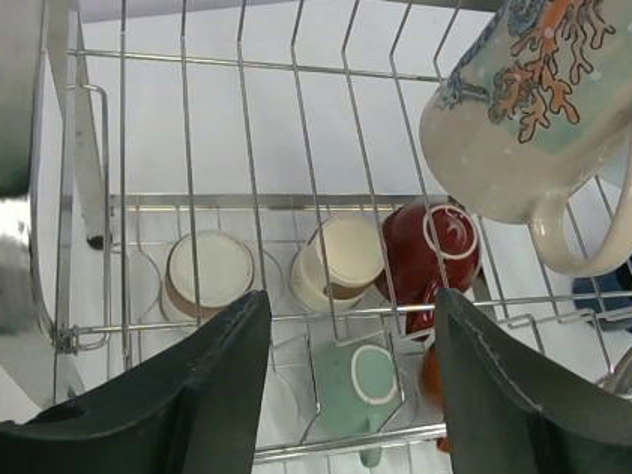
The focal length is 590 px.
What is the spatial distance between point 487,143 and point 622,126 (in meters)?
0.057

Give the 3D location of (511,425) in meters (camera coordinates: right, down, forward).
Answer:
(0.026, 0.025, 0.077)

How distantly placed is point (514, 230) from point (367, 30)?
1.121 feet

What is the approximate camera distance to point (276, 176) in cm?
67.4

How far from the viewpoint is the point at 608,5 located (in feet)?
0.644

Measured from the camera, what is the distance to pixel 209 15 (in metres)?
0.752

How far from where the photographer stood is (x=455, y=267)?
21.16 inches

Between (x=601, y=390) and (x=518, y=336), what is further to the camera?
(x=518, y=336)

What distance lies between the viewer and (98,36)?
0.697 m

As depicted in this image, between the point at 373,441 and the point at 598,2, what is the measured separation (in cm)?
17.6

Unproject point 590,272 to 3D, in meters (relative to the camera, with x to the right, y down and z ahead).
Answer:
(0.119, 0.015, 0.248)

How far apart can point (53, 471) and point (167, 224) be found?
572mm

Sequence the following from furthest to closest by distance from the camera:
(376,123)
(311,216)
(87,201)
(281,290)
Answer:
1. (376,123)
2. (311,216)
3. (281,290)
4. (87,201)

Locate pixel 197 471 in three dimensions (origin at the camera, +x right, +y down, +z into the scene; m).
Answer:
(-0.017, 0.034, 0.085)

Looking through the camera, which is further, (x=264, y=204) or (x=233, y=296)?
(x=264, y=204)

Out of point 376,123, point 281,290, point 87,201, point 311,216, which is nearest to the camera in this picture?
point 87,201

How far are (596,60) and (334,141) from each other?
51.4cm

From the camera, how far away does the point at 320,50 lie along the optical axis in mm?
772

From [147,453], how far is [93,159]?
420mm

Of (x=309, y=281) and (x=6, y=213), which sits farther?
(x=309, y=281)

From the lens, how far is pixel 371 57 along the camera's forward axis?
2.592 ft

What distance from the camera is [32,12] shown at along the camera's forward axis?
0.632 feet

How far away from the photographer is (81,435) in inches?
2.30
